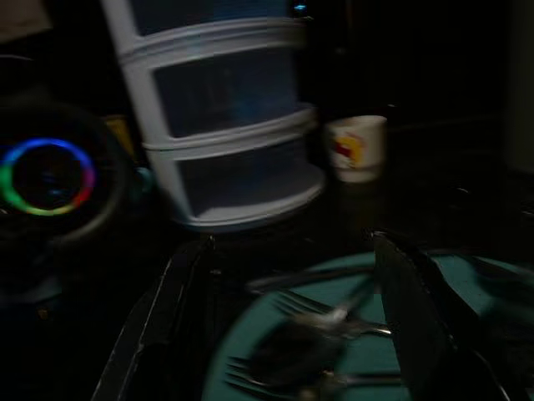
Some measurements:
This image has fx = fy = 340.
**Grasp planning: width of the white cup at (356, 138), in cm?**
7.6 centimeters

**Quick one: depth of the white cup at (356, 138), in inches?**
18.1 inches

